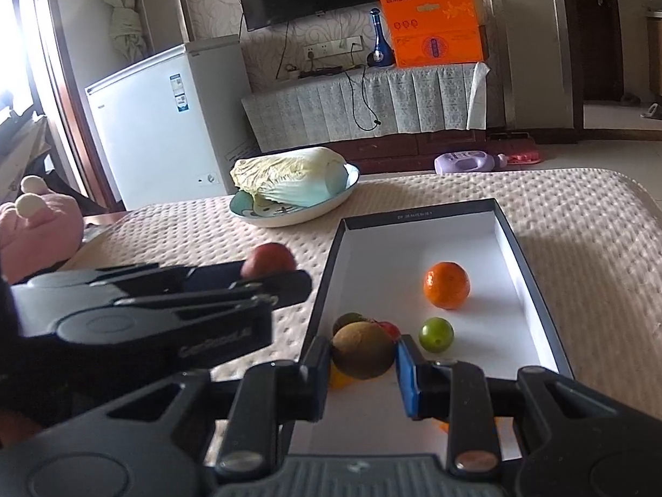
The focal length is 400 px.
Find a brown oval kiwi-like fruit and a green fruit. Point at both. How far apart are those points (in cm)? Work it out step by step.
Brown oval kiwi-like fruit: pixel (361, 348), depth: about 12.7 cm
Green fruit: pixel (436, 333), depth: about 28.8 cm
Difference across the image: about 6.4 cm
Depth difference = 28.8 - 12.7 = 16.1 cm
Total distance = sqrt(difference across the image^2 + depth difference^2) = sqrt(6.4^2 + 16.1^2) = 17.3 cm
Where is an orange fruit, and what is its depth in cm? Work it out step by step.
Pixel: (445, 282)
Edges: (422, 285), (469, 285)
Size in pixels = 469 - 422 = 47 px
Physical size: about 4.0 cm
Distance from the camera = focal length * physical size / size in pixels = 400 * 4.0 / 47 = 34.0 cm
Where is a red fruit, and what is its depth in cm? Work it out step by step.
Pixel: (271, 258)
Edges: (242, 265), (291, 254)
Size in pixels = sqrt((291 - 242)^2 + (265 - 254)^2) = 50 px
Physical size: about 3.0 cm
Distance from the camera = focal length * physical size / size in pixels = 400 * 3.0 / 50 = 24.0 cm
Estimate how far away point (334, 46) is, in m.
2.102
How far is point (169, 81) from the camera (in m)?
1.734
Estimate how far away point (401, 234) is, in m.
0.443
